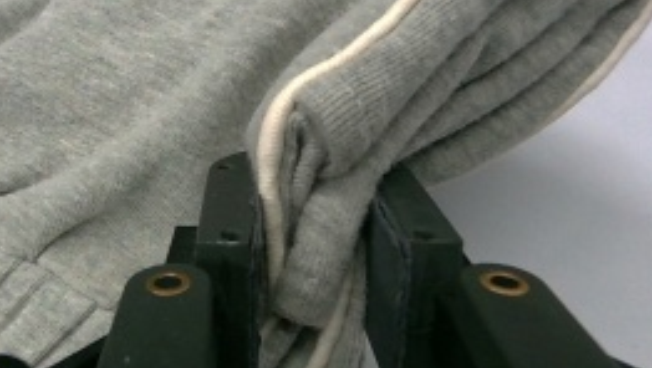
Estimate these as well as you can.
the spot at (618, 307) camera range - 14.9 cm.
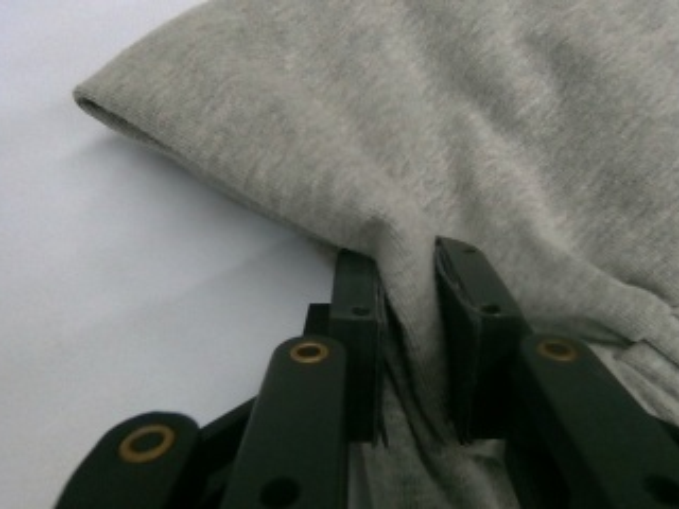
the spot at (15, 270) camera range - 10.6 cm.
